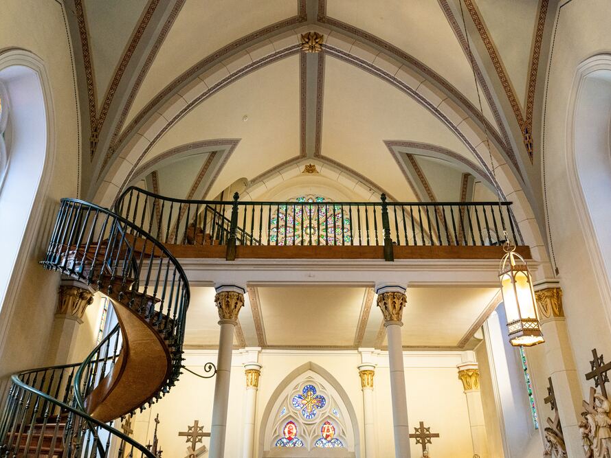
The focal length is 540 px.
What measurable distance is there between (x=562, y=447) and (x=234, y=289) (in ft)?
16.4

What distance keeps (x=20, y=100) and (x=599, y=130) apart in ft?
25.3

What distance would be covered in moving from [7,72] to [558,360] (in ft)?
26.4

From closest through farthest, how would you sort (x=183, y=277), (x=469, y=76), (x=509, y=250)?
(x=509, y=250)
(x=183, y=277)
(x=469, y=76)

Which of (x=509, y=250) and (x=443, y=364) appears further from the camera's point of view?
(x=443, y=364)

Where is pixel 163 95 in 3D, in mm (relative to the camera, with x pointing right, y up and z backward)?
(-2402, 2252, -9169)

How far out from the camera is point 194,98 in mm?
9430

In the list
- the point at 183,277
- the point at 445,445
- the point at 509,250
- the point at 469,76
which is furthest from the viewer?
the point at 445,445

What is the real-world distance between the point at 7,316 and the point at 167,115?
13.8ft

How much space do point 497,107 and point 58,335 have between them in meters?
7.33

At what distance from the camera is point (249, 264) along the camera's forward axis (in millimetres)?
8375

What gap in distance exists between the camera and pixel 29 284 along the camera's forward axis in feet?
22.4

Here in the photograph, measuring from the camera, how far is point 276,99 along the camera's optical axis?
11.1 metres

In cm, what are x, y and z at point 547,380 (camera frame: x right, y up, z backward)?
(348, -218, -776)

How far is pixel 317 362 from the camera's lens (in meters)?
11.7

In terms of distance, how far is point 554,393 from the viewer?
7359 mm

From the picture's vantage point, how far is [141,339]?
6665 mm

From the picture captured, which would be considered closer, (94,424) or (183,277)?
(94,424)

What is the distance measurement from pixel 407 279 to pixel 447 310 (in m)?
1.91

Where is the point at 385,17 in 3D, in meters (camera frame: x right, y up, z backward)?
(1.35, 3.59, -9.18)

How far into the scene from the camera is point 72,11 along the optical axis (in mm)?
7586

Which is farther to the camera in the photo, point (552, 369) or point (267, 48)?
point (267, 48)

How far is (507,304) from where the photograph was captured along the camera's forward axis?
498cm
